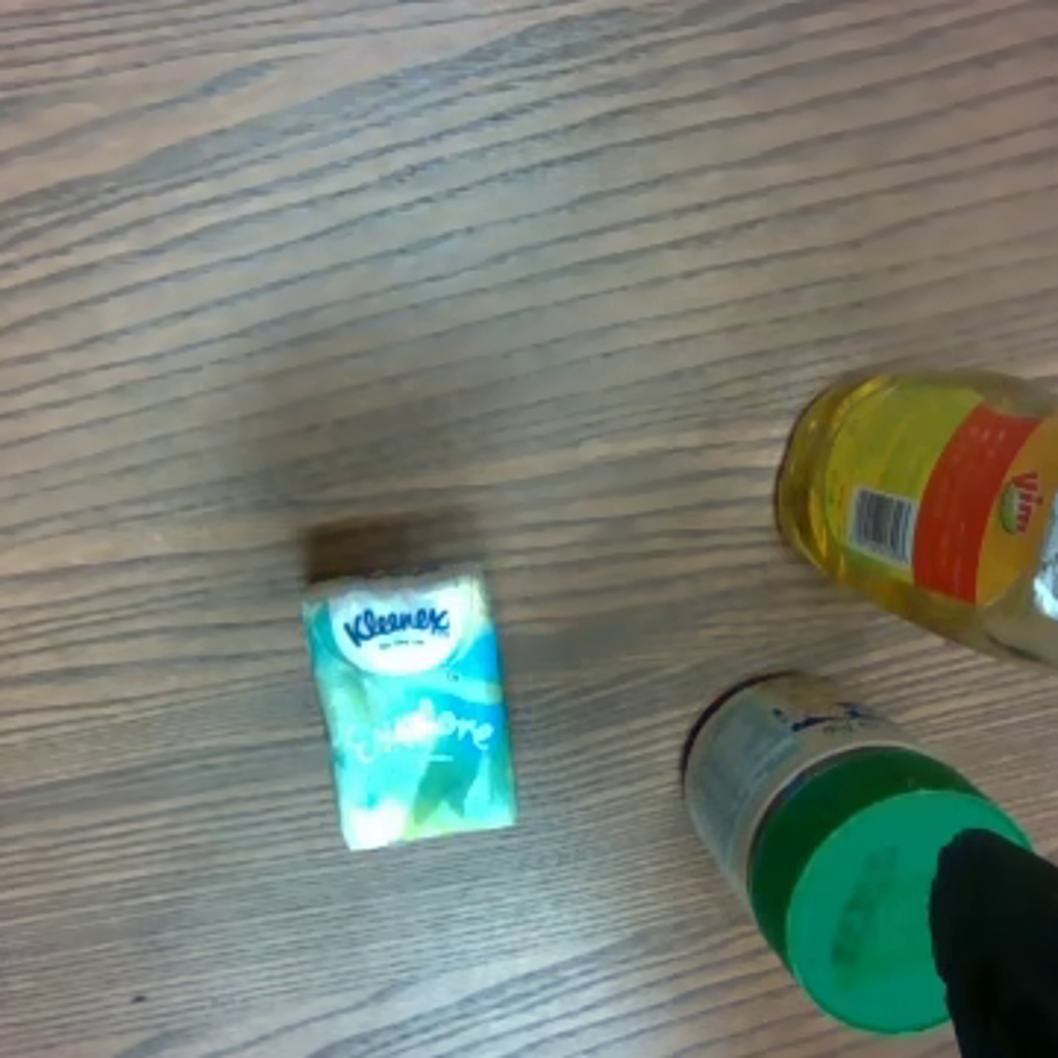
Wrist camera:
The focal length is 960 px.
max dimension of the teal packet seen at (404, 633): 76 millimeters
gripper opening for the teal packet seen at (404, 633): 49 millimeters
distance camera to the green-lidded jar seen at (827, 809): 228 millimeters
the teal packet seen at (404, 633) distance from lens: 263 millimeters
